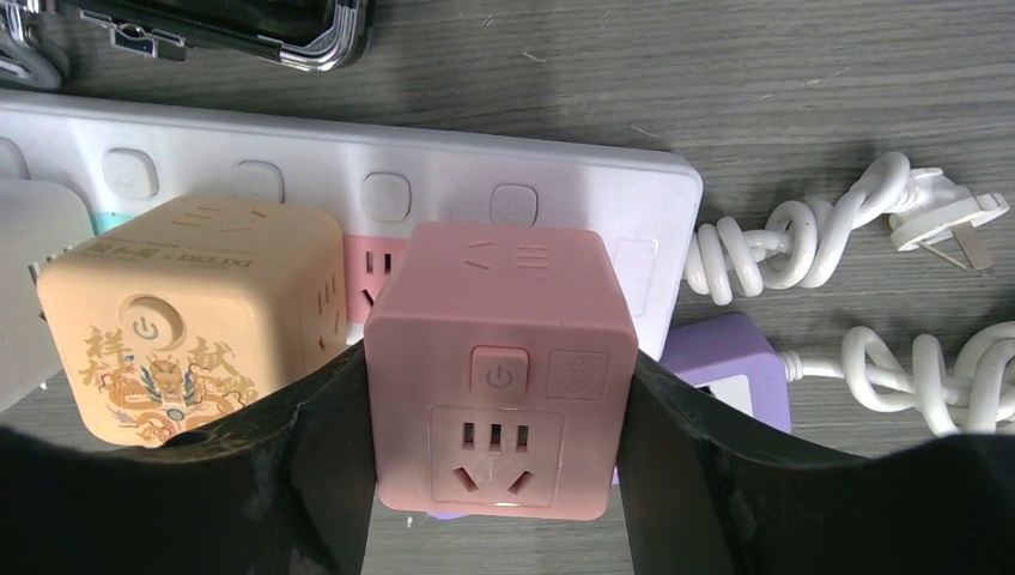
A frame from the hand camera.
Prompt: Does the width of the pink plug at column 502, row 340 exceed 100 mm? Reply YES or NO.
Response: NO

Prompt: what is distance of the pink plug at column 502, row 340 to the camera
Roughly is fine. Answer in a sentence.
Response: From the look of it, the pink plug at column 502, row 340 is 109 mm from the camera.

